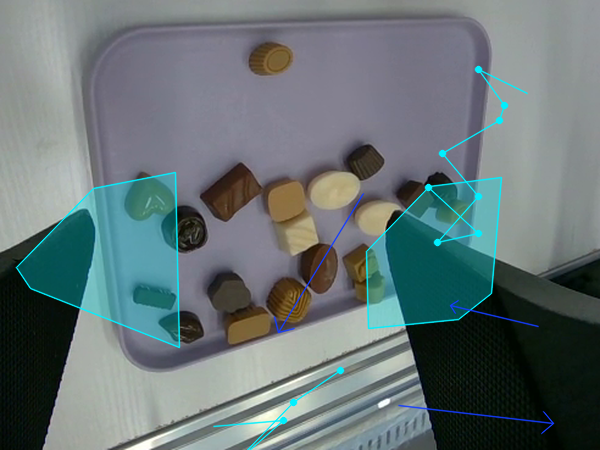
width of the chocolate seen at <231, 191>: 2 centimetres
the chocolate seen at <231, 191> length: 4 centimetres
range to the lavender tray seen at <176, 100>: 28 centimetres
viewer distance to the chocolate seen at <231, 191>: 30 centimetres
